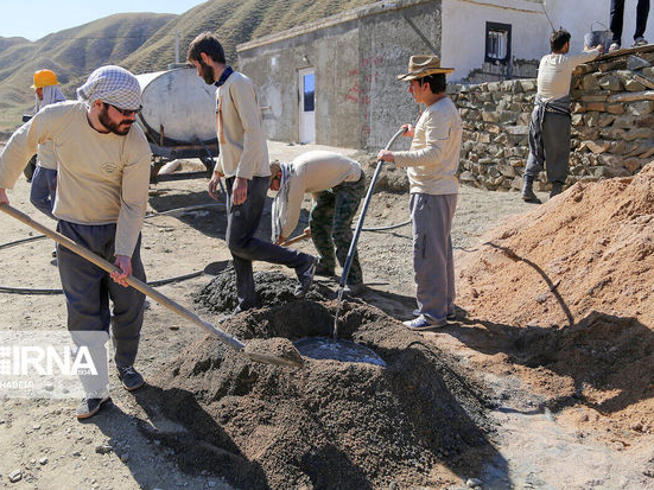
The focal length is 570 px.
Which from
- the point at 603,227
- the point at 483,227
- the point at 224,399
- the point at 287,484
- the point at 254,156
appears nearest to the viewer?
the point at 287,484

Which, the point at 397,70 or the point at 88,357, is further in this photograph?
the point at 397,70

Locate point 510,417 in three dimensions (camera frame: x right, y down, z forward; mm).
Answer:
(1051, 984, 3277)

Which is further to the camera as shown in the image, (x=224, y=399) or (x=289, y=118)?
(x=289, y=118)

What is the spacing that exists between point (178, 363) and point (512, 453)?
1.96 metres

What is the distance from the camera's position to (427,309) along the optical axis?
4.36 meters

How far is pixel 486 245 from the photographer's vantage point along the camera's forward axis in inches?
231

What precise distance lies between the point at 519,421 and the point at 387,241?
372 centimetres

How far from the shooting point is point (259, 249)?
405cm

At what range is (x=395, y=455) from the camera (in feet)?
9.08

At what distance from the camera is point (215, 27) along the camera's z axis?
48.2m

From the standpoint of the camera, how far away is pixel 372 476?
2638mm

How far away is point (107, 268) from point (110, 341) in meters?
1.39

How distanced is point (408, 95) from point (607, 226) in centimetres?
752

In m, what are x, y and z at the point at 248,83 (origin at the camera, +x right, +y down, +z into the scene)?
(-0.52, -1.08, 3.79)

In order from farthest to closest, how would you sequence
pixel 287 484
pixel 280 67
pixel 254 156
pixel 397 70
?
1. pixel 280 67
2. pixel 397 70
3. pixel 254 156
4. pixel 287 484

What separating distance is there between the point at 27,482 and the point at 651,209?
4.53 meters

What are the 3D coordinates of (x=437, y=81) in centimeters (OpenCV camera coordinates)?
(76, -113, 393)

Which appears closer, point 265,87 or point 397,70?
point 397,70

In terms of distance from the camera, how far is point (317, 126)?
14834mm

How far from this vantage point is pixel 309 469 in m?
2.64

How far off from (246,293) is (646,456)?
8.75 feet

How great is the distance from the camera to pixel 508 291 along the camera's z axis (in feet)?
16.1
